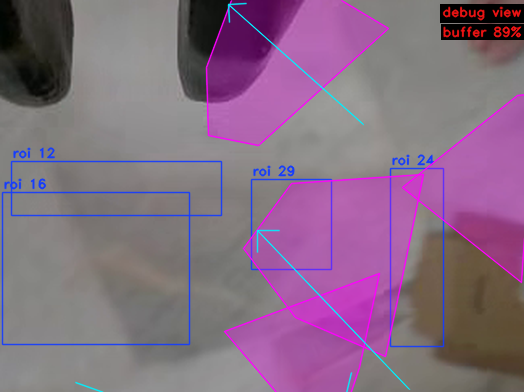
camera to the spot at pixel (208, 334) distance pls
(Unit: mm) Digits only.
638
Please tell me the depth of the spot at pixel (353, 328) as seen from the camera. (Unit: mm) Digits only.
688
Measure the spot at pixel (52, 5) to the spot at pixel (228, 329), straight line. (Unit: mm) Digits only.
580
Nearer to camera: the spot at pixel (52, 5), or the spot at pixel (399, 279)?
spot at pixel (52, 5)
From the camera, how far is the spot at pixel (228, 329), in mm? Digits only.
643
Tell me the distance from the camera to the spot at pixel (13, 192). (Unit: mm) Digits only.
579
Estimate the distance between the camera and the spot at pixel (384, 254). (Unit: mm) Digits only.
693
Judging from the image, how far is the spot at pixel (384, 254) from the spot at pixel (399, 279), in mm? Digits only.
32
